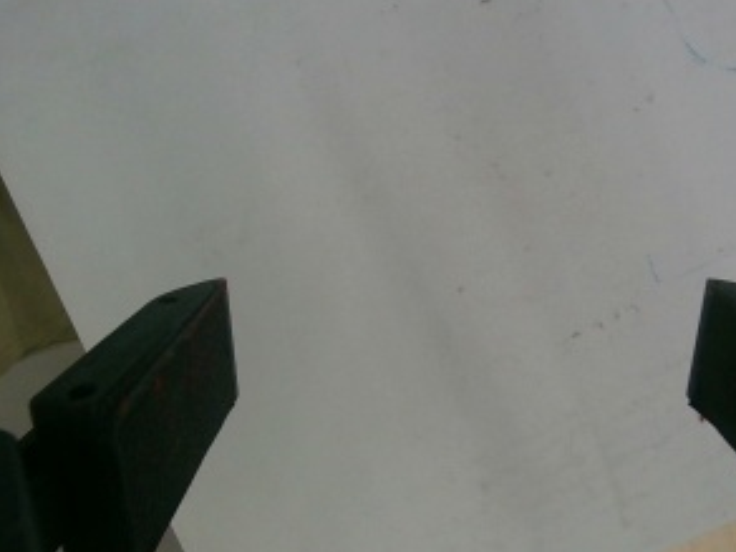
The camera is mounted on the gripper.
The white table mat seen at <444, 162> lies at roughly 0.24 m from the camera.
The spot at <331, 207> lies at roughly 0.25 m from the camera.
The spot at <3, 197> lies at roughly 0.37 m from the camera.
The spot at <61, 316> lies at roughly 0.38 m from the camera.
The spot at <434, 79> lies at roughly 0.24 m from the camera.
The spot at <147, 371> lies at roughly 0.07 m from the camera.
